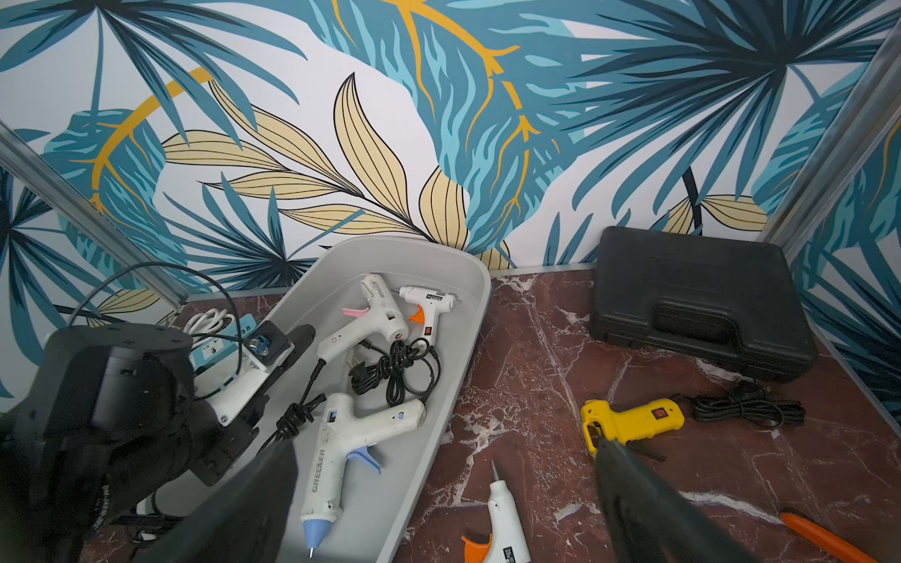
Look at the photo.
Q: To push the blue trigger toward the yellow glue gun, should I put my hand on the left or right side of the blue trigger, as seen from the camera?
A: left
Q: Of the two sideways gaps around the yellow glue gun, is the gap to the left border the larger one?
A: yes
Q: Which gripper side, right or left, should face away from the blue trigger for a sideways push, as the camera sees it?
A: right
